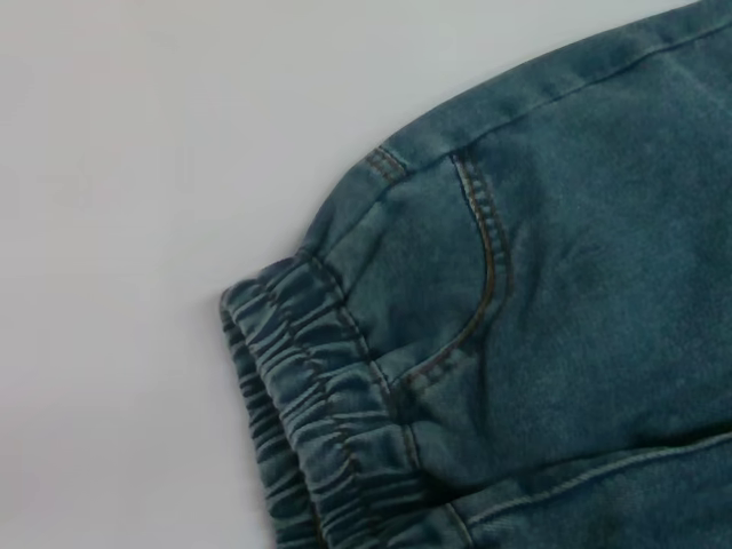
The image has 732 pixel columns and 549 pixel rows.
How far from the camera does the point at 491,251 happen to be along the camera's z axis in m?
0.29

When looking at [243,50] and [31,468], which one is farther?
[243,50]

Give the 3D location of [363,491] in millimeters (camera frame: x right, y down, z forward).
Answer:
(2, 76, 251)

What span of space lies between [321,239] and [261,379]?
6.4cm

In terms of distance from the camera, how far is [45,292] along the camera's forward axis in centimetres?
30.2

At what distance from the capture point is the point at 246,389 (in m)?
0.28

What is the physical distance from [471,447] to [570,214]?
0.349ft

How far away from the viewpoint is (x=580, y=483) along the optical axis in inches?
9.74

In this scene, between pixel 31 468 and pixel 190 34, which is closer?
pixel 31 468

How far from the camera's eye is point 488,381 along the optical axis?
26.9 centimetres

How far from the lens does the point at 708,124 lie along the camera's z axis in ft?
1.03

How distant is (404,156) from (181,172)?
0.337ft

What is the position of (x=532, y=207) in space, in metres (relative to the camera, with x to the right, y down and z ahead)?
(0.073, -0.030, 0.292)

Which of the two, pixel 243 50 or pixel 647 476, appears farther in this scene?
pixel 243 50

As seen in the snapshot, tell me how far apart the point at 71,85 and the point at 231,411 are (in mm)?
181

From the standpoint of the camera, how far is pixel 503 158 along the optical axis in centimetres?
29.9

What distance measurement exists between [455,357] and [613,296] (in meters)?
0.07

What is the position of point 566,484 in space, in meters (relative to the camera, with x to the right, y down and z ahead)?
(0.074, 0.072, 0.248)

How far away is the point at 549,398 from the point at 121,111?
0.765 feet

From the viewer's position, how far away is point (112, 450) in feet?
0.91

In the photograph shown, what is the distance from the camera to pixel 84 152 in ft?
1.07
